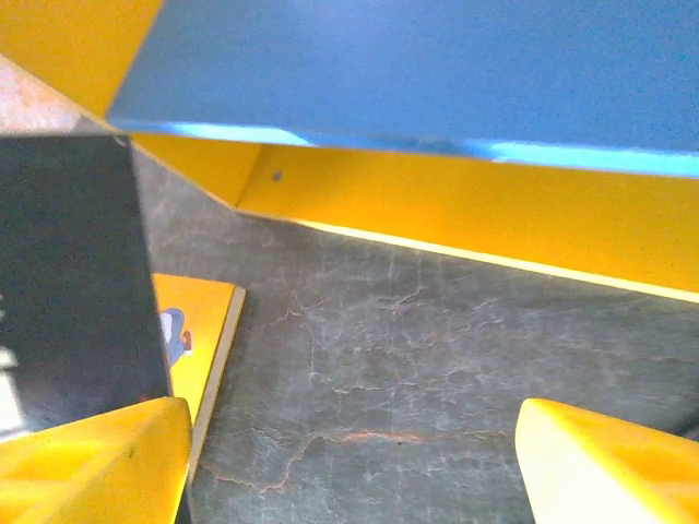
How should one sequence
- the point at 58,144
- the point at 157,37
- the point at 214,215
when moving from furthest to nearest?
1. the point at 214,215
2. the point at 157,37
3. the point at 58,144

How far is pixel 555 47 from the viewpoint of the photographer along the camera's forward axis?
15.4cm

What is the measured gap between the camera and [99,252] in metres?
0.150

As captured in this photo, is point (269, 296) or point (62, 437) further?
point (269, 296)

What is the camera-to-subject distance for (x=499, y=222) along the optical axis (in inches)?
10.90

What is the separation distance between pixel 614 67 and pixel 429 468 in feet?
0.745

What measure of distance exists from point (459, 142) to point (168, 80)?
0.609 ft

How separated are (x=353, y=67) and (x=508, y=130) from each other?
81 mm

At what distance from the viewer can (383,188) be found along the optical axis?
1.055ft

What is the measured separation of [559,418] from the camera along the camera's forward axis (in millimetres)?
79

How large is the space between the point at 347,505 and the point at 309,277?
16.0cm

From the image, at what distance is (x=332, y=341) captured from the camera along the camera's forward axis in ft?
1.021

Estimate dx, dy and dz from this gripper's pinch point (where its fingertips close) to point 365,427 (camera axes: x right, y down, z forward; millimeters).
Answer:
(7, 76, 188)

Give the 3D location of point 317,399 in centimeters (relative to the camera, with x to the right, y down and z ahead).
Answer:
(-2.6, 9.9, 30.1)

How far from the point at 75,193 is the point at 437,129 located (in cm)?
13.0

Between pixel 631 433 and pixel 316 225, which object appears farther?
pixel 316 225

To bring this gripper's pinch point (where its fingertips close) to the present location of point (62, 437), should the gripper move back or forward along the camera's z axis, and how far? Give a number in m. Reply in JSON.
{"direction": "back", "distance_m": 0.022}

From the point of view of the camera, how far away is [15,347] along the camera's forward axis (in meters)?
0.147

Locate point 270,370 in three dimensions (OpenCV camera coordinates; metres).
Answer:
(-0.064, 0.085, 0.324)

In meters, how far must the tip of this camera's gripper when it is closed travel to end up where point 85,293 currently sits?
0.114

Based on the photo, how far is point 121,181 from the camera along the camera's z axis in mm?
148

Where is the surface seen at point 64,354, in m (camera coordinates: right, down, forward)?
(-0.105, 0.035, 0.153)

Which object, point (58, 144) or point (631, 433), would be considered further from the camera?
point (58, 144)

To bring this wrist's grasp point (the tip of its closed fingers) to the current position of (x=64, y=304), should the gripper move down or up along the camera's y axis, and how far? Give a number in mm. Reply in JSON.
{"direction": "up", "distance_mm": 19}

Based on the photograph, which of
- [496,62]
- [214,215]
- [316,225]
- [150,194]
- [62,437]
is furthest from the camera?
[150,194]

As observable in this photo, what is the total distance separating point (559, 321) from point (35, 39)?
0.335m

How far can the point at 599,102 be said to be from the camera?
0.460ft
